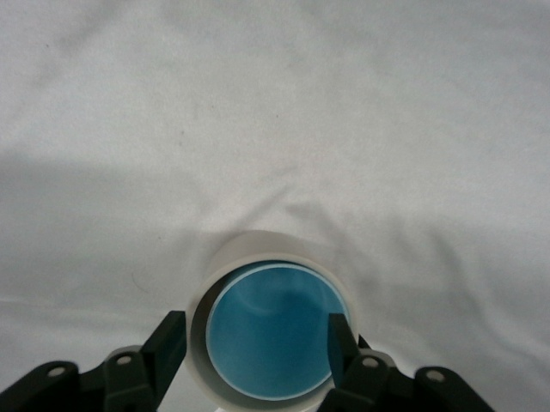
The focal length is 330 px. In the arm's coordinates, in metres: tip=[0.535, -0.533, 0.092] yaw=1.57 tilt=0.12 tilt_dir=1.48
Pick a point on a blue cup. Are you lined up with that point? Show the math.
Blue cup: at (268, 318)
Going straight down, the gripper lands at: (251, 288)
Gap right in the picture ≈ 0.011 m
Gap up in the picture ≈ -0.019 m
Picture right, in the arm's axes = (cos(yaw), sin(yaw)) = (cos(1.57), sin(1.57)) = (0.001, 1.000)
Picture up, in the arm's axes = (-sin(yaw), cos(yaw)) = (-1.000, 0.001)
Move = gap right × picture right + gap up × picture up = 0.011 × (0.001, 1.000) + (-0.019) × (-1.000, 0.001) = (0.019, 0.011) m
Target = tip + move = (0.535, -0.533) + (0.019, 0.011) = (0.554, -0.522) m
Length of the move = √(0.019² + 0.011²) = 0.022 m
Lined up (within 0.02 m)? 0.022 ≥ 0.02, so no
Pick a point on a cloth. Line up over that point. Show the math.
Cloth: at (373, 130)
Going straight down, the gripper lands at: (251, 288)
Gap right in the picture ≈ 0.098 m
Gap up in the picture ≈ 0.111 m
Picture right, in the arm's axes = (cos(yaw), sin(yaw)) = (cos(1.57), sin(1.57)) = (0.001, 1.000)
Picture up, in the arm's axes = (-sin(yaw), cos(yaw)) = (-1.000, 0.001)
Move = gap right × picture right + gap up × picture up = 0.098 × (0.001, 1.000) + 0.111 × (-1.000, 0.001) = (-0.111, 0.098) m
Target = tip + move = (0.535, -0.533) + (-0.111, 0.098) = (0.424, -0.435) m
Length of the move = √((-0.111)² + 0.098²) = 0.148 m
Lined up before moving (within 0.02 m)? 0.148 ≥ 0.02, so no
